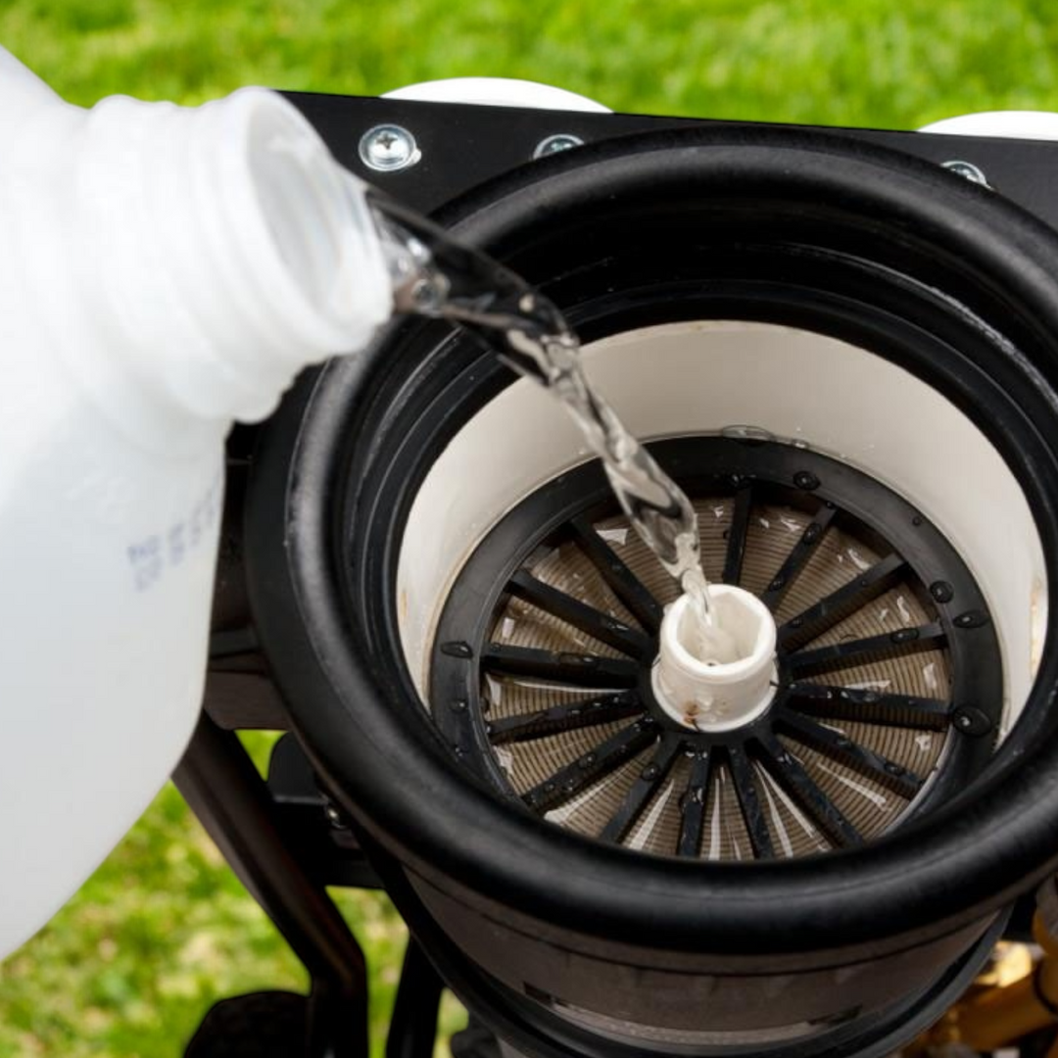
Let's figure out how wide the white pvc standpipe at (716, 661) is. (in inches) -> 1.1 in
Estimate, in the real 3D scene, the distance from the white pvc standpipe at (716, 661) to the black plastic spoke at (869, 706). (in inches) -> 1.6 in
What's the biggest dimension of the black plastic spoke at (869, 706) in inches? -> 1.6 in
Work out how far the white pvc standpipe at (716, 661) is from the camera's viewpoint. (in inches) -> 25.6 in
